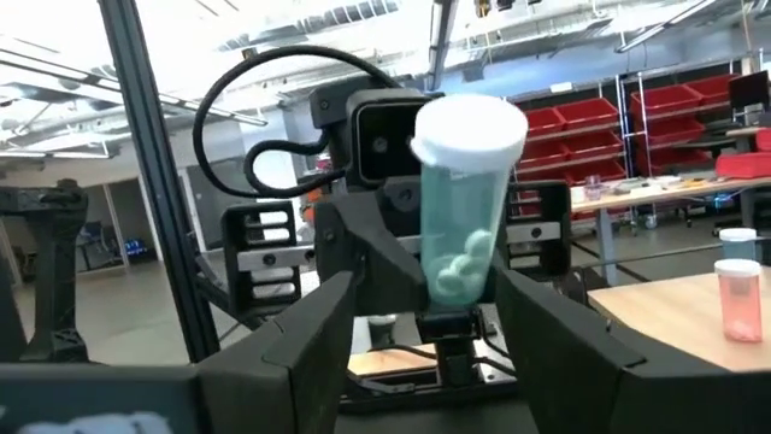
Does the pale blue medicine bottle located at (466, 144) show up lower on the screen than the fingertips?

No.

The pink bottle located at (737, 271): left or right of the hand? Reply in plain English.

For alignment with the pink bottle located at (737, 271), the direction of travel is right.

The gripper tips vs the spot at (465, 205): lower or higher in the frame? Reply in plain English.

In the frame, the gripper tips appear lower than the spot at (465, 205).

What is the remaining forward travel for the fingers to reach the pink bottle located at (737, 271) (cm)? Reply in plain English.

The approach depth from the fingertips to the pink bottle located at (737, 271) is about 17.0 cm.

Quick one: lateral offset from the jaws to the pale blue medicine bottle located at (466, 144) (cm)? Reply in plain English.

The sideways correction needed to align the end effector with the pale blue medicine bottle located at (466, 144) is 0.7 cm to the right.

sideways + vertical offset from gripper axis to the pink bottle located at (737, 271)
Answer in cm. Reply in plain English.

In gripper coordinates, pointing the fingers straight at the pink bottle located at (737, 271) calls for a shift of 26.1 cm to the right and 8.8 cm down.

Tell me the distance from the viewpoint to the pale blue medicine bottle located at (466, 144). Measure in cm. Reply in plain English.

The pale blue medicine bottle located at (466, 144) appears at a camera distance of 8.8 cm.

